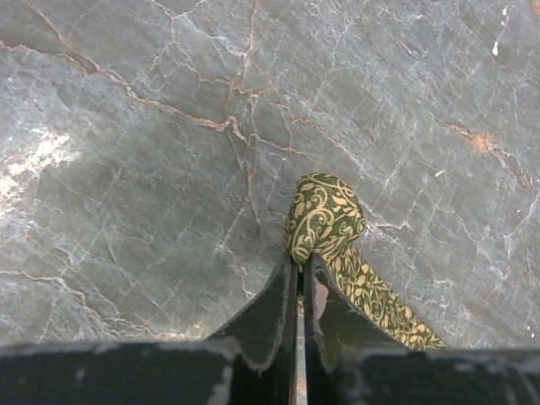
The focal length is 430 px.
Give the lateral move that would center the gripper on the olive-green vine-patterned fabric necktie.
right by 8 millimetres
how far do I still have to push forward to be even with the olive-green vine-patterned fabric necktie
10 millimetres
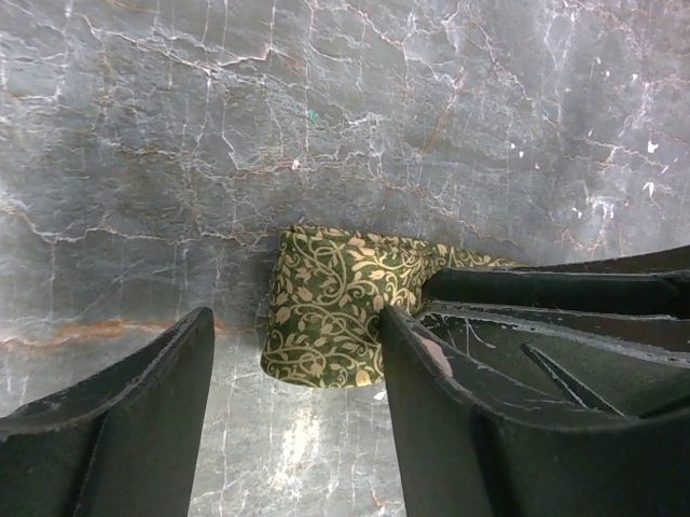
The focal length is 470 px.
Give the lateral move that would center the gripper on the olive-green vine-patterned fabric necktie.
right by 16 millimetres
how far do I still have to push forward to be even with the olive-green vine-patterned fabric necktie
10 millimetres
